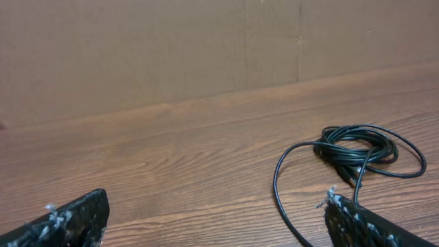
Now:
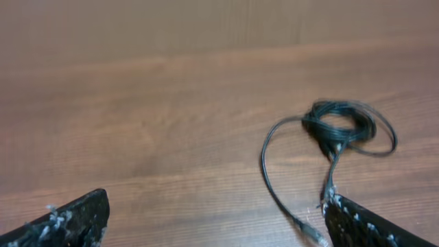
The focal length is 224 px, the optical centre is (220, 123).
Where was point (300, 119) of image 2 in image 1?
[310, 143]
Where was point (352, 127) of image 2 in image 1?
[369, 148]
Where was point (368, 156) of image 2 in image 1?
[396, 177]
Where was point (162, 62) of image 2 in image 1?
[168, 107]
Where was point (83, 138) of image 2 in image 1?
[83, 182]
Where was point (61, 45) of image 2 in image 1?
[73, 99]
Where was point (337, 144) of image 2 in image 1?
[357, 167]
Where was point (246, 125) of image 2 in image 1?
[254, 157]
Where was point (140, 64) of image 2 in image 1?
[147, 111]
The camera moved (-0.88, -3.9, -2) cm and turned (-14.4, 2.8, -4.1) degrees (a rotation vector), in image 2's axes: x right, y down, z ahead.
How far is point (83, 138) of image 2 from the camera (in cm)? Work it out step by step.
Match in image 1: (83, 182)
Lens distortion: small
Without the rotation = (83, 182) rotated by (14.4, -2.8, 4.1) degrees = (70, 115)
Disparity in y = 115 - 138 = -23 px
Pixels from centre = 115 - 123 = -8 px
Depth = (focal length * move down - pixels from centre * move ahead) / disparity = (224 * (-3.9) - (-8) * (-2)) / (-23) = (-873.6 - 16) / (-23) = -889.6 / (-23) = 38.7 cm
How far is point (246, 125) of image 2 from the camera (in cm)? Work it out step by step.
Match in image 1: (254, 157)
Lens distortion: small
Without the rotation = (254, 157) rotated by (14.4, -2.8, 4.1) degrees = (242, 102)
Disparity in y = 102 - 125 = -23 px
Pixels from centre = 102 - 123 = -21 px
Depth = (focal length * move down - pixels from centre * move ahead) / disparity = (224 * (-3.9) - (-21) * (-2)) / (-23) = (-873.6 - 42) / (-23) = -915.6 / (-23) = 39.8 cm
